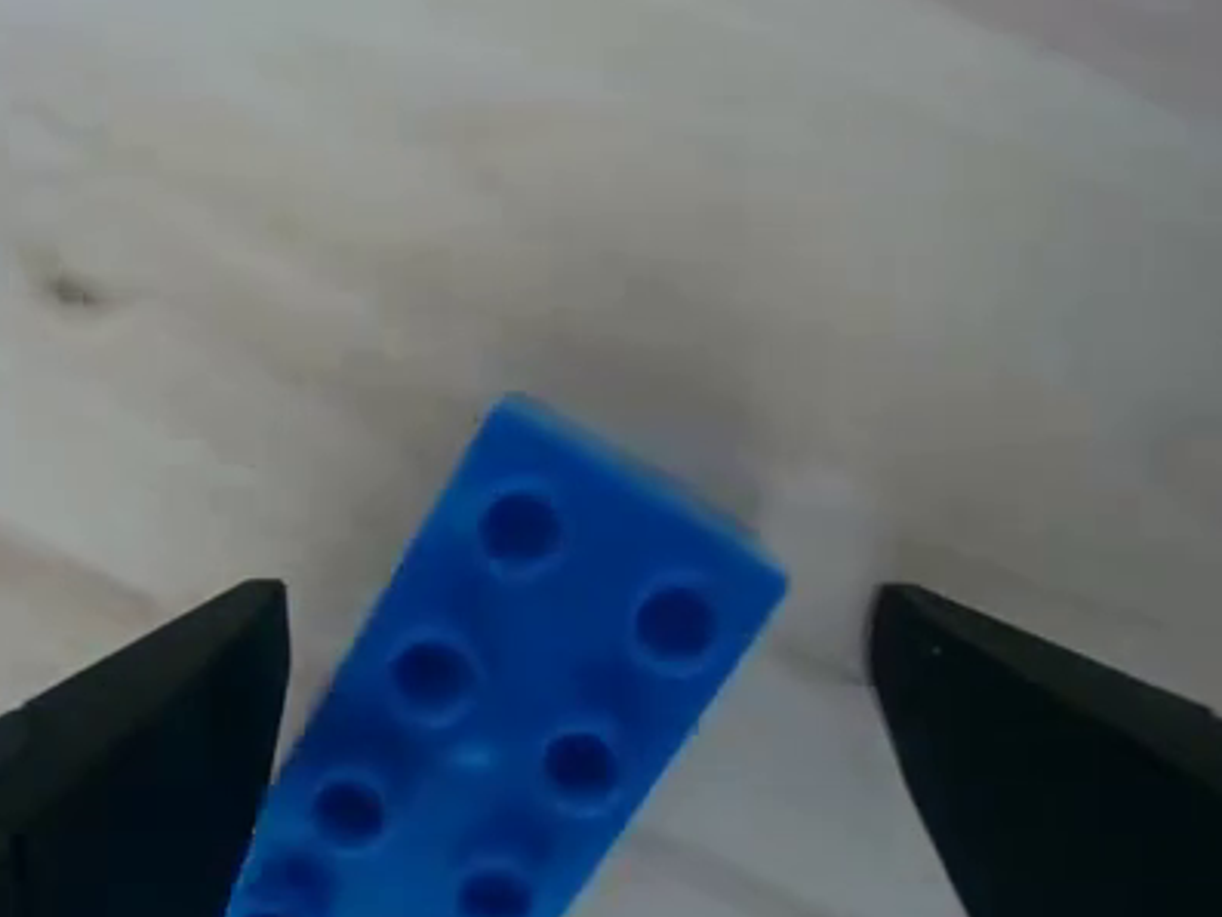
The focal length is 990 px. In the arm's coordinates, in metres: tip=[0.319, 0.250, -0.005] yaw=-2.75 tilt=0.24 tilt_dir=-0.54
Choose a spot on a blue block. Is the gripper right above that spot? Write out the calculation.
Blue block: pixel (503, 715)
Going straight down, the gripper lands at: (596, 614)
Gap right in the picture ~ -0.007 m
Gap up in the picture ~ -0.005 m
Picture right, in the arm's axes = (cos(yaw), sin(yaw)) = (cos(-2.75), sin(-2.75)) = (-0.924, -0.382)
Picture up, in the arm's axes = (-sin(yaw), cos(yaw)) = (0.382, -0.924)
Move = gap right * picture right + gap up * picture up = -0.007 * (-0.924, -0.382) + (-0.005) * (0.382, -0.924) = (0.005, 0.007) m
Target = tip + move = (0.319, 0.250) + (0.005, 0.007) = (0.324, 0.257) m
Length of the move = sqrt(0.005**2 + 0.007**2) = 0.009 m
Lined up (within 0.02 m)? 0.009 < 0.02, so yes
